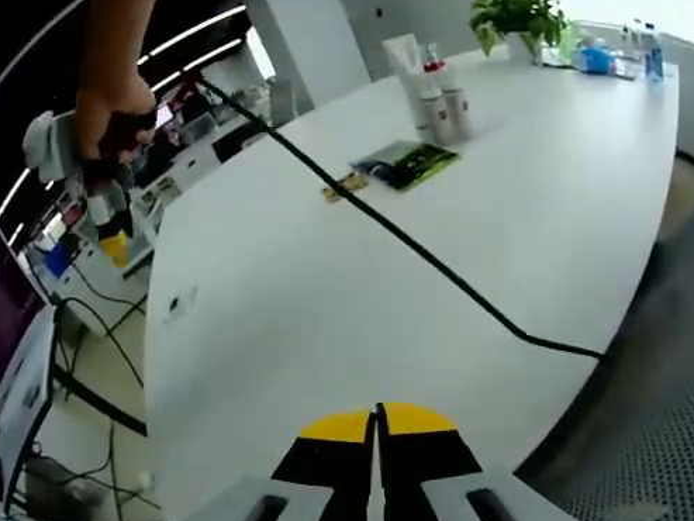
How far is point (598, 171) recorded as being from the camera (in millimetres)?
258

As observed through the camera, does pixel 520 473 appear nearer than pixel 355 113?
Yes

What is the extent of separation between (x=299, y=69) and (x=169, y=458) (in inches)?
118.05

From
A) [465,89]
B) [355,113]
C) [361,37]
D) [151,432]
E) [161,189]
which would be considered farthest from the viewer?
[361,37]

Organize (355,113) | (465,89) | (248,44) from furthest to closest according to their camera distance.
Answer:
1. (248,44)
2. (355,113)
3. (465,89)

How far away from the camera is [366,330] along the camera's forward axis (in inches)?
9.45

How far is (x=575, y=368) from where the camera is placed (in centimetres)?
14.4

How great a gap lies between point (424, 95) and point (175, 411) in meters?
0.513

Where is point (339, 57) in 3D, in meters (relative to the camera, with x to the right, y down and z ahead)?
(-0.118, -2.053, 2.514)

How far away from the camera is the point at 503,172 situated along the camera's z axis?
1.066ft

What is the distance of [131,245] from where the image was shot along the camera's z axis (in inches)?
61.26

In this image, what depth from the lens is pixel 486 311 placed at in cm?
20.6

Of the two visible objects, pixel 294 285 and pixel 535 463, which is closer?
pixel 535 463

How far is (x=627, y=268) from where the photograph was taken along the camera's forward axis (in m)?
0.167

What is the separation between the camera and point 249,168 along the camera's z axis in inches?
30.40

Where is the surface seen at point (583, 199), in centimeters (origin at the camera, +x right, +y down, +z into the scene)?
(25.0, -6.8, 24.0)

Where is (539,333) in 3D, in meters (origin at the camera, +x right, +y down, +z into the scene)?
(0.135, 0.051, 0.174)

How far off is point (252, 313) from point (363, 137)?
0.435 metres

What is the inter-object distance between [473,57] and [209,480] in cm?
160.8

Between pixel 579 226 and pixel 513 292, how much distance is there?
0.108 meters

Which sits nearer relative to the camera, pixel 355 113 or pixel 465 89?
pixel 465 89

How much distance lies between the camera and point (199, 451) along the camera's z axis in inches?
8.11

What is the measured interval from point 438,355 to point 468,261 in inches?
3.73
